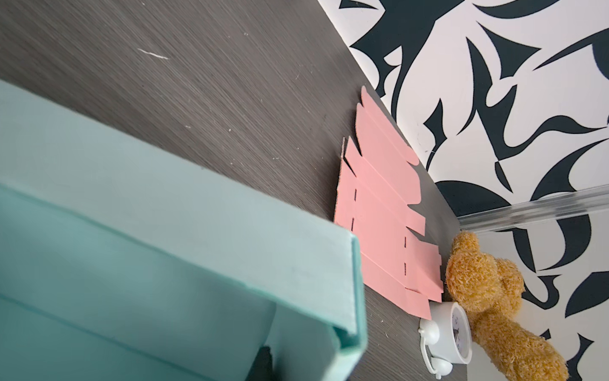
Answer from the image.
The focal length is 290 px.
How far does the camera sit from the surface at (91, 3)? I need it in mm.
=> about 213 millimetres
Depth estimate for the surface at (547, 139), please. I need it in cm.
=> about 59.0 centimetres
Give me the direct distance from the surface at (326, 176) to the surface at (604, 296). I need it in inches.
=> about 22.8 inches
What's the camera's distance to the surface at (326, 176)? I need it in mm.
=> about 371 millimetres
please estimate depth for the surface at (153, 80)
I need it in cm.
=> about 23.3 centimetres
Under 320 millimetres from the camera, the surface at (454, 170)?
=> nope
